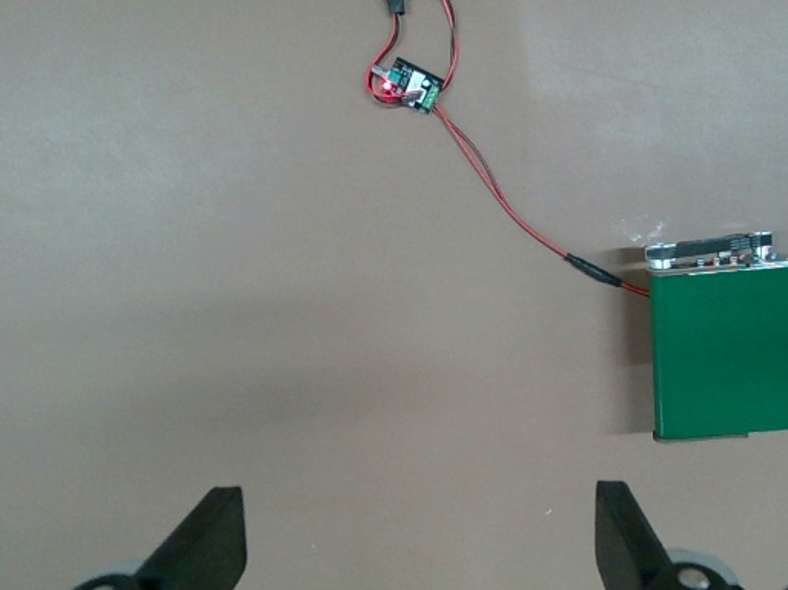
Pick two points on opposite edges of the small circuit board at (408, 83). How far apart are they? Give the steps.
Actual span ≈ 5.1 cm
Endpoints: (388, 73), (437, 99)
Span in pixels = √((437 − 388)² + (99 − 73)²) = 55 px
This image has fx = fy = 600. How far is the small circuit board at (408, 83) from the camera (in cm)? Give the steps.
Depth = focal length × actual span / span in pixels = 600 × 5.1 / 55 = 55.6 cm
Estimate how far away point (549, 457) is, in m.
0.609
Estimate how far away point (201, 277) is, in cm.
58.5
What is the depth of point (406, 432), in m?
0.606
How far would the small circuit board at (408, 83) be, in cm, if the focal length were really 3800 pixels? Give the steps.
Depth = focal length × actual span / span in pixels = 3800 × 5.1 / 55 = 352.4 cm
